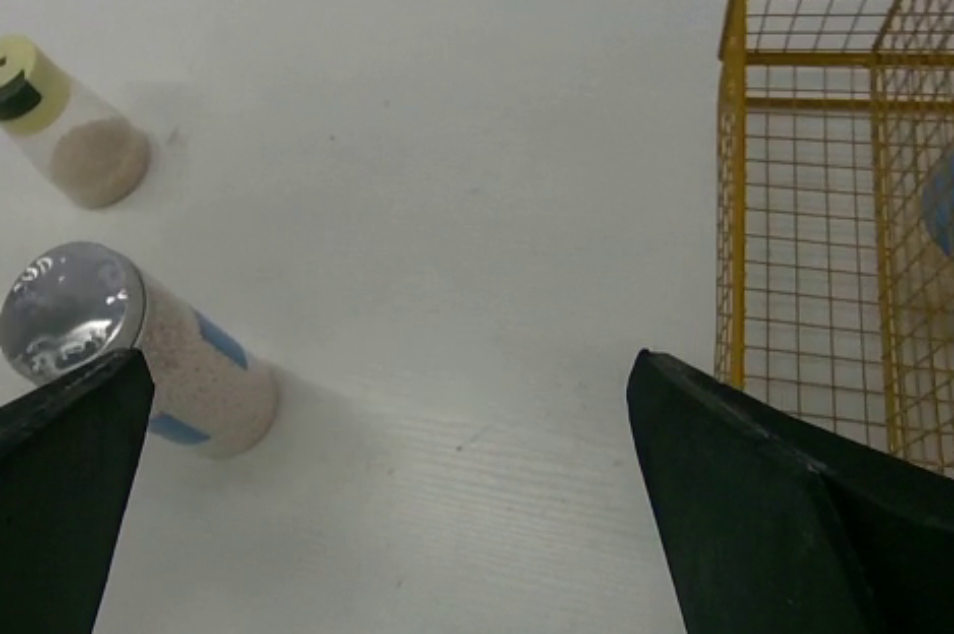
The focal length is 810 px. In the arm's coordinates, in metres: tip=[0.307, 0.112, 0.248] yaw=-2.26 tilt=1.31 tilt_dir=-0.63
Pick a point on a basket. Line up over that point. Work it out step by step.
Basket: pixel (737, 155)
Spot straight below the gripper: (528, 528)
Gap right in the image ≈ 0.098 m
Gap up in the image ≈ 0.113 m
Image right, in the arm's axes = (cos(yaw), sin(yaw)) = (cos(-2.26), sin(-2.26)) = (-0.636, -0.772)
Image up, in the arm's axes = (-sin(yaw), cos(yaw)) = (0.772, -0.636)
Move = gap right × image right + gap up × image up = 0.098 × (-0.636, -0.772) + 0.113 × (0.772, -0.636) = (0.025, -0.148) m
Target = tip + move = (0.307, 0.112) + (0.025, -0.148) = (0.332, -0.036) m
Length of the move = √(0.025² + (-0.148)²) = 0.150 m
Lined up before the move (within 0.02 m)? 0.150 ≥ 0.02, so no
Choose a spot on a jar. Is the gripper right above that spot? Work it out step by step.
Jar: pixel (204, 374)
Spot straight below the gripper: (528, 528)
Gap right in the image ≈ -0.127 m
Gap up in the image ≈ 0.058 m
Image right, in the arm's axes = (cos(yaw), sin(yaw)) = (cos(-2.26), sin(-2.26)) = (-0.636, -0.772)
Image up, in the arm's axes = (-sin(yaw), cos(yaw)) = (0.772, -0.636)
Move = gap right × image right + gap up × image up = -0.127 × (-0.636, -0.772) + 0.058 × (0.772, -0.636) = (0.126, 0.061) m
Target = tip + move = (0.307, 0.112) + (0.126, 0.061) = (0.433, 0.173) m
Length of the move = √(0.126² + 0.061²) = 0.140 m
Lined up (within 0.02 m)? 0.140 ≥ 0.02, so no
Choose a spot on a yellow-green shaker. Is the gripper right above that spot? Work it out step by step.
Yellow-green shaker: pixel (55, 118)
Spot straight below the gripper: (528, 528)
Gap right in the image ≈ -0.236 m
Gap up in the image ≈ 0.216 m
Image right, in the arm's axes = (cos(yaw), sin(yaw)) = (cos(-2.26), sin(-2.26)) = (-0.636, -0.772)
Image up, in the arm's axes = (-sin(yaw), cos(yaw)) = (0.772, -0.636)
Move = gap right × image right + gap up × image up = -0.236 × (-0.636, -0.772) + 0.216 × (0.772, -0.636) = (0.317, 0.045) m
Target = tip + move = (0.307, 0.112) + (0.317, 0.045) = (0.624, 0.157) m
Length of the move = √(0.317² + 0.045²) = 0.320 m
Lined up (within 0.02 m)? 0.320 ≥ 0.02, so no
